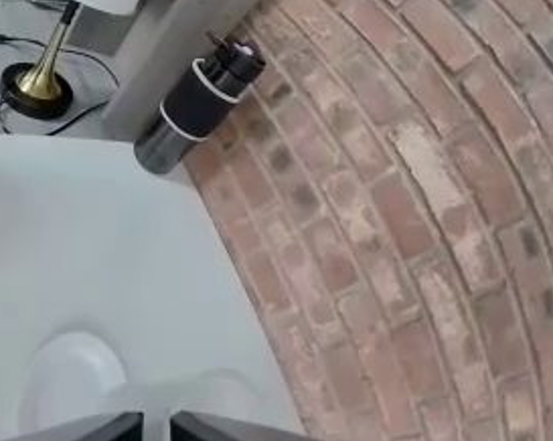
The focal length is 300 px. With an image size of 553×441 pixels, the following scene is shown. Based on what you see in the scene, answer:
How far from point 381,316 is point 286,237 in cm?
18.6

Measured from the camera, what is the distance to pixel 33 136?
0.340 meters

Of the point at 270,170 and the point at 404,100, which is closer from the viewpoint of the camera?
the point at 404,100

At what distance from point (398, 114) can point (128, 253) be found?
41.0 cm

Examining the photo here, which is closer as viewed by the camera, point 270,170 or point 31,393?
point 31,393

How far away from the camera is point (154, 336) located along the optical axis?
347mm

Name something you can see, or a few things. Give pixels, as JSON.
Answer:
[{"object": "cup", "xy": [185, 395]}]

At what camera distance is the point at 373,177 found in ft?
1.474

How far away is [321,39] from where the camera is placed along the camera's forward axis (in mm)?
463

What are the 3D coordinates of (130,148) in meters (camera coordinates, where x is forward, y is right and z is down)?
(0.495, -0.246, -0.135)

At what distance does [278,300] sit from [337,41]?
0.412 meters

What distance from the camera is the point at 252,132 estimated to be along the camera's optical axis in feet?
1.735

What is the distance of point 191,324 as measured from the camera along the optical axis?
1.343ft

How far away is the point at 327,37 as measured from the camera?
45.8 cm

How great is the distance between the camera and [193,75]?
0.418 m

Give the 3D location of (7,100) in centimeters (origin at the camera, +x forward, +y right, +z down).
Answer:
(34.1, -39.1, -21.0)

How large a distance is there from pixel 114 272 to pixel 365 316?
1.193 ft

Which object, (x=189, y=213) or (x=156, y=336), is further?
(x=189, y=213)
